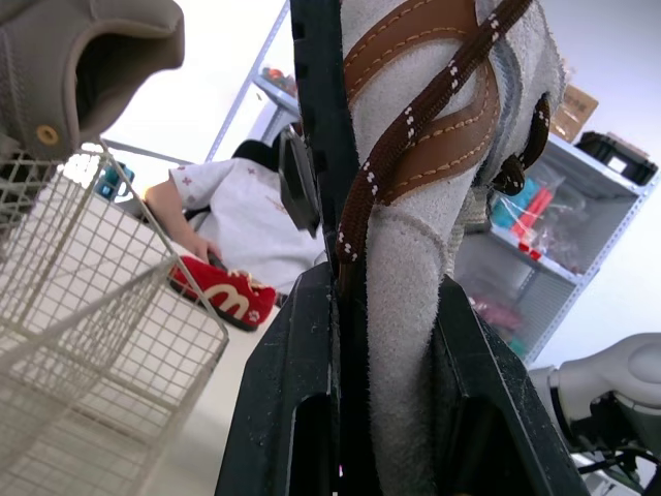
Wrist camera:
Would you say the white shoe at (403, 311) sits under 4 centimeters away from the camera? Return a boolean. false
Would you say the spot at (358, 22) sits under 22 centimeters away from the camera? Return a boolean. true
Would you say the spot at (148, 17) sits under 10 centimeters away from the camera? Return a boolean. false
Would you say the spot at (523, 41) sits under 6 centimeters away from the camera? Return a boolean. false
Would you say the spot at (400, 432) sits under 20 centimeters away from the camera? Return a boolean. true
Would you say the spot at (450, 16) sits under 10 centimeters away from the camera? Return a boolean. true
